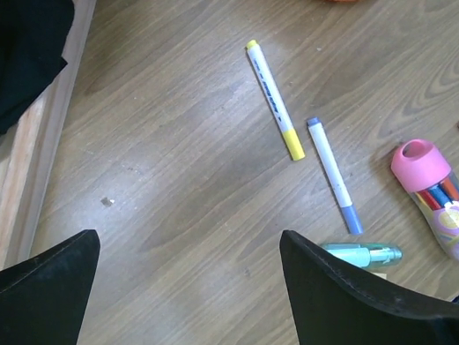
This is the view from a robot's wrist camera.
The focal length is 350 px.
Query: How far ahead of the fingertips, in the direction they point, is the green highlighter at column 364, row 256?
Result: around 0.088 meters
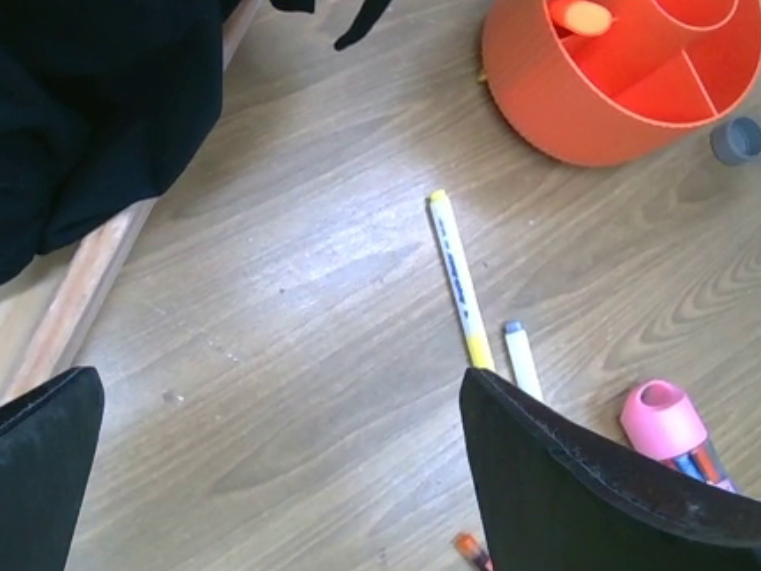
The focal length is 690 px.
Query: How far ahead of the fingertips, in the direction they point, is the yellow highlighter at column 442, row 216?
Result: around 0.235 meters
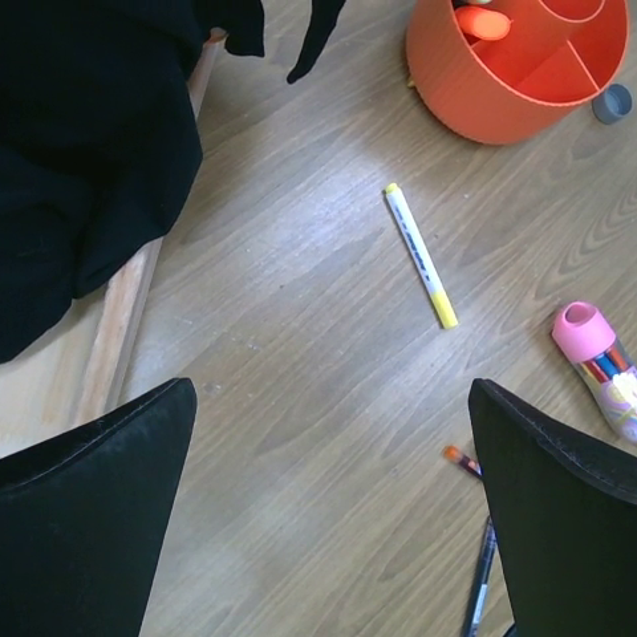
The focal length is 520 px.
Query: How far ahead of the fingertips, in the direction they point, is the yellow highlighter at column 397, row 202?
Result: around 0.252 meters
